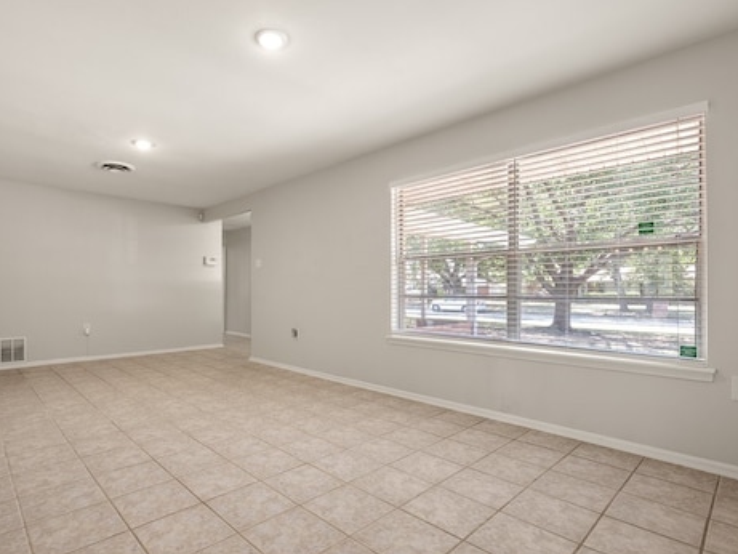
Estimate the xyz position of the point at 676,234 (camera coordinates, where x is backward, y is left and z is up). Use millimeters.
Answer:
(-2824, -1864, 248)

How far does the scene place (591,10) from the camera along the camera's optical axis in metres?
2.36

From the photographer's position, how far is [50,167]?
4.38 meters

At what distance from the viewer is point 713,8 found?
2.45m

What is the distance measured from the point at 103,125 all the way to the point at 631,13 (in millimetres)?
3804

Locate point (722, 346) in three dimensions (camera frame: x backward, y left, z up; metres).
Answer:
(-2.62, -2.00, -0.41)

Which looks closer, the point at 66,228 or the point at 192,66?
the point at 192,66

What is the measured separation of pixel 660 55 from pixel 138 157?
4502 millimetres

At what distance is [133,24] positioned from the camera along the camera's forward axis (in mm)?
2152

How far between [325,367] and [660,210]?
3349mm

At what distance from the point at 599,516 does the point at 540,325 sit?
1.52m

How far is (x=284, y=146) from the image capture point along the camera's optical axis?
4.08m

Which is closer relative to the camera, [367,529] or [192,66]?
[367,529]

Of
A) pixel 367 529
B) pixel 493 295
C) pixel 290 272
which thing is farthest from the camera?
pixel 290 272

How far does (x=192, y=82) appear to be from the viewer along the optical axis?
2.77 m

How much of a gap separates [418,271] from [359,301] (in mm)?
752

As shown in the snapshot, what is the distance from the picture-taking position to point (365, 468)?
238cm

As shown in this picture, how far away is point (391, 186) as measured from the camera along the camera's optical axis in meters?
4.16

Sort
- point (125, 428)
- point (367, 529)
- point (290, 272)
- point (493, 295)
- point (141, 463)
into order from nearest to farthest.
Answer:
1. point (367, 529)
2. point (141, 463)
3. point (125, 428)
4. point (493, 295)
5. point (290, 272)

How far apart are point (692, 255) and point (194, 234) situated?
643cm

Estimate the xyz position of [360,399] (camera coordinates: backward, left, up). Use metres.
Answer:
(-3.86, 0.11, -1.18)

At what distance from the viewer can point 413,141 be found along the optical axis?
4.03m
